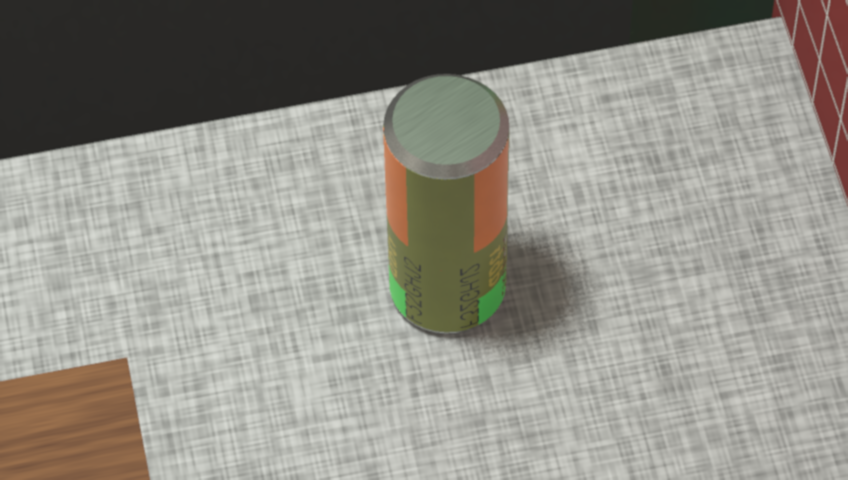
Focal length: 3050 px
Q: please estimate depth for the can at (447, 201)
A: 4.2 ft
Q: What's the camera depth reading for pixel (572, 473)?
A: 4.4 ft
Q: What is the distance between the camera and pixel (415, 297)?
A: 4.4 ft
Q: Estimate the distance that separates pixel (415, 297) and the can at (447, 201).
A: 0.3 ft
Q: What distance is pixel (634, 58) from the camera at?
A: 4.8 ft
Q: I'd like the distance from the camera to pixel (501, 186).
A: 4.2 ft
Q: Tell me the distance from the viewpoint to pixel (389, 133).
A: 4.2 ft
